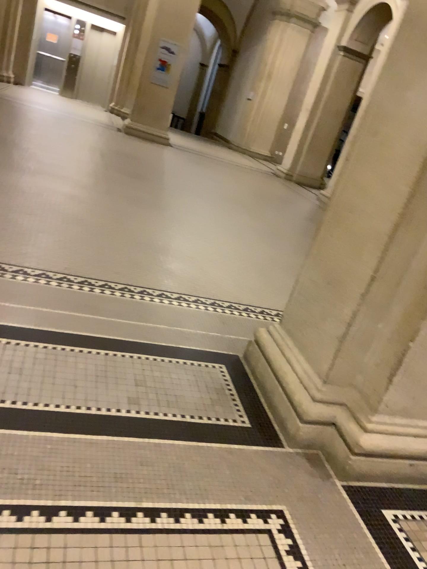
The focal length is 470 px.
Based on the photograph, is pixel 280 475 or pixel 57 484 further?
pixel 280 475

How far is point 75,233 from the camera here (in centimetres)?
375

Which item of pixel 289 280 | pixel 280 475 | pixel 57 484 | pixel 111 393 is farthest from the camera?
pixel 289 280

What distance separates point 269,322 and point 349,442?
0.89m

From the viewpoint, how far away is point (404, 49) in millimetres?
1877

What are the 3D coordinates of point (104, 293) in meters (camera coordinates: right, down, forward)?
(-0.66, 0.09, 2.90)

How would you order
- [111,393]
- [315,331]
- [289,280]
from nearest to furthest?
[111,393], [315,331], [289,280]

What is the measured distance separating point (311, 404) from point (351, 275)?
590 mm

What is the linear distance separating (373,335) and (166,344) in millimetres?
1086

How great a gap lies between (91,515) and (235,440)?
709 mm

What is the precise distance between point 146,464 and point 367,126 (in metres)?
1.62

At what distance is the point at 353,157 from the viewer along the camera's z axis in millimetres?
2061

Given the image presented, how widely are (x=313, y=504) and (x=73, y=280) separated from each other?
1912 mm

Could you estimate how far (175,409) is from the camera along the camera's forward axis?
207 cm

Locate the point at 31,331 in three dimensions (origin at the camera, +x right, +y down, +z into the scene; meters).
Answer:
(-0.88, 0.26, 2.29)

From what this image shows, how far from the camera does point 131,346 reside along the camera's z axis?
2.41 meters

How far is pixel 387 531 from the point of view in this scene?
1.75 m

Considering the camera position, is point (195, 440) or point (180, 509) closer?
point (180, 509)

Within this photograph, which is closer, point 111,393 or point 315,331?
point 111,393

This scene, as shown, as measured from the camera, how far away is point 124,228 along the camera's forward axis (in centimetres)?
421

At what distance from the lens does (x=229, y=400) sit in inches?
88.3

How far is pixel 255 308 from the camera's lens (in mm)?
3279

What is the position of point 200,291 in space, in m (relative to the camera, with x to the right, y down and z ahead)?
(-0.09, 0.09, 3.37)
